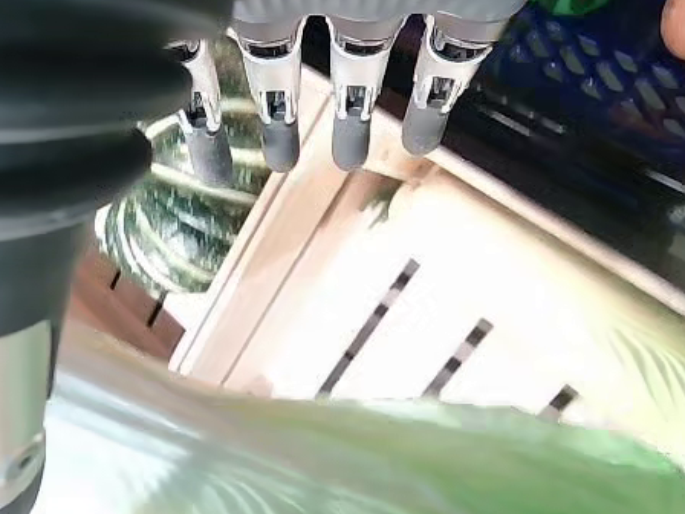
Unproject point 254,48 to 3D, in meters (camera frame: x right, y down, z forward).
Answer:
(-0.024, -0.057, 0.134)

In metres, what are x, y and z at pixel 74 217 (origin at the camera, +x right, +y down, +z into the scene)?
(-0.031, -0.004, 0.055)

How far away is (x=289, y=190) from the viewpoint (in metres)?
0.301

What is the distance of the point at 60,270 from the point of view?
58 mm

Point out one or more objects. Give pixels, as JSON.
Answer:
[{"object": "dark green striped squash", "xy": [179, 219]}]

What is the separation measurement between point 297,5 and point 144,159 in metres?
0.045

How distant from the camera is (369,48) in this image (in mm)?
142

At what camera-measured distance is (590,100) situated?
386mm

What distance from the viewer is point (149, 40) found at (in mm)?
52

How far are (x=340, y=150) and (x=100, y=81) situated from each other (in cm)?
14.1

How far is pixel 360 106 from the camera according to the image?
0.166 metres

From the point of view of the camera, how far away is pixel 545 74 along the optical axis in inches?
15.75

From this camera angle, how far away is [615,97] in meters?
0.387

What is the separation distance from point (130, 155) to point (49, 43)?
17 mm
